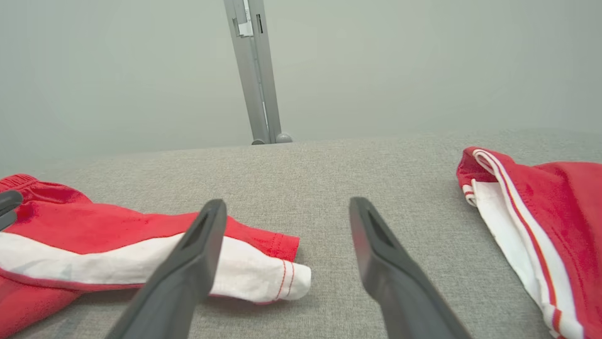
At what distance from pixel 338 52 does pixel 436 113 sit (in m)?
0.250

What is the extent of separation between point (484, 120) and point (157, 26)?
72.5 centimetres

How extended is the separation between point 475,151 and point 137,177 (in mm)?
366

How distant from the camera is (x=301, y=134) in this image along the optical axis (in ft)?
2.482

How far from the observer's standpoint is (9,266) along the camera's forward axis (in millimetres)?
208

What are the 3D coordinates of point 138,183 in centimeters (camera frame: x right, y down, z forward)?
(-19.6, 1.7, 36.2)

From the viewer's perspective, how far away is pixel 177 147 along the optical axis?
2.576 ft

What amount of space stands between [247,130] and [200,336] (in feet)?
1.968

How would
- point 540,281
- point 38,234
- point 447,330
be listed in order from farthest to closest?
1. point 38,234
2. point 540,281
3. point 447,330

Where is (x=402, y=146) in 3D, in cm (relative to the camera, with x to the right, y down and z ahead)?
(12.4, -2.7, 38.9)

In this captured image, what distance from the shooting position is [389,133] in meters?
0.732

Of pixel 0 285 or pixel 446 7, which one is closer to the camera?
pixel 0 285

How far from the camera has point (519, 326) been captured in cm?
18.3

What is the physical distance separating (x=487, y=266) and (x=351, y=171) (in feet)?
0.514

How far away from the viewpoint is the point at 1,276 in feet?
0.681

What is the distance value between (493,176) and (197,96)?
0.624m

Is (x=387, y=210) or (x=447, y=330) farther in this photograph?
(x=387, y=210)

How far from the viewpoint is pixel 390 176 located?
0.324 metres

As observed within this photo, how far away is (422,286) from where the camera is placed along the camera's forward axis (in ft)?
0.243

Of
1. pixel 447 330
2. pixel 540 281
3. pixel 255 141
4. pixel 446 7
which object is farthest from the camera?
pixel 255 141

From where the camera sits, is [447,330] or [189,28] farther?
[189,28]

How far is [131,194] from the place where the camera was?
33.8cm

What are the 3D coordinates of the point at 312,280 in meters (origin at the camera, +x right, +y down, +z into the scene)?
(0.009, 0.079, 0.218)
